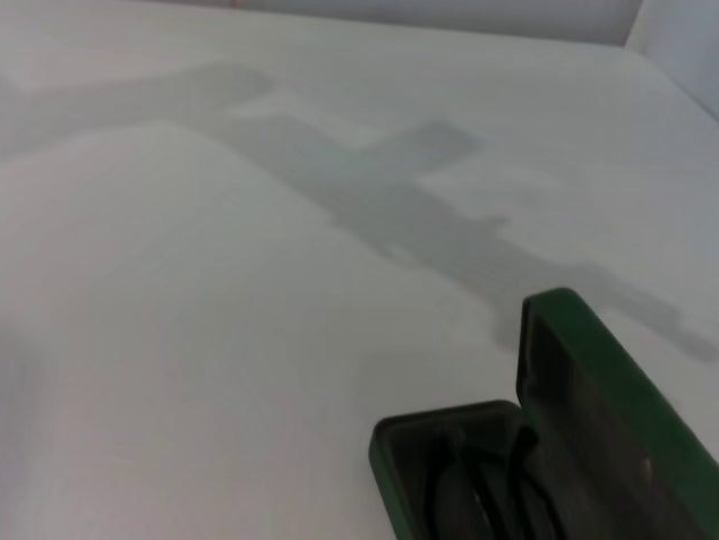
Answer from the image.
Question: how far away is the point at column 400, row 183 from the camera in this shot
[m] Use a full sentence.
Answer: Seen from the camera, the point at column 400, row 183 lies at a depth of 0.409 metres.

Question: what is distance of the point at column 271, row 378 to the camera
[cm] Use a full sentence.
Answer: The depth of the point at column 271, row 378 is 28.8 centimetres.

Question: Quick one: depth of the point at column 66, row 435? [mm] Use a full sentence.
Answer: The distance from the camera to the point at column 66, row 435 is 255 millimetres.

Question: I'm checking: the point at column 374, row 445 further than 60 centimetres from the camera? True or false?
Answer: false

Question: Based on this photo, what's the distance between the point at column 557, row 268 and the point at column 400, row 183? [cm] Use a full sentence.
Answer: The point at column 557, row 268 and the point at column 400, row 183 are 10.5 centimetres apart.

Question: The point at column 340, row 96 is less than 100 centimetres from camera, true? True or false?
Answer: true

